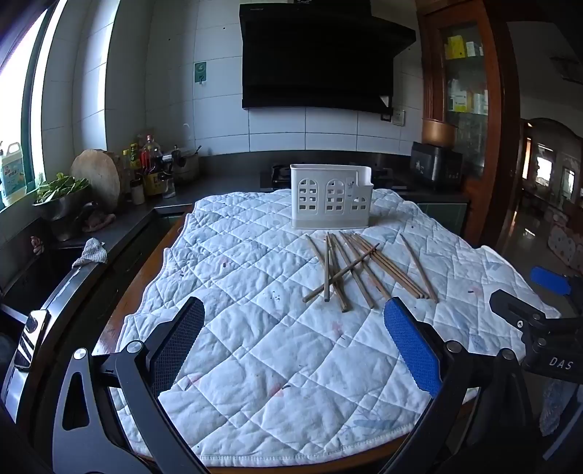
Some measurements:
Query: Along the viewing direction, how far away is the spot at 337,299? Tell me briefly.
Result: The spot at 337,299 is at a depth of 31.9 cm.
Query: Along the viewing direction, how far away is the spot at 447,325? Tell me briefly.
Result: The spot at 447,325 is at a depth of 25.0 cm.
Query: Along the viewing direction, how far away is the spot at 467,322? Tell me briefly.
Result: The spot at 467,322 is at a depth of 24.5 cm.
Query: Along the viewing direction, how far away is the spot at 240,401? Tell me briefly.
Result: The spot at 240,401 is at a depth of 17.7 cm.
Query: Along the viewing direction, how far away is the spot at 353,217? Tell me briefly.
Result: The spot at 353,217 is at a depth of 52.5 cm.
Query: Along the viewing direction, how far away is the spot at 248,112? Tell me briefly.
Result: The spot at 248,112 is at a depth of 113.6 cm.
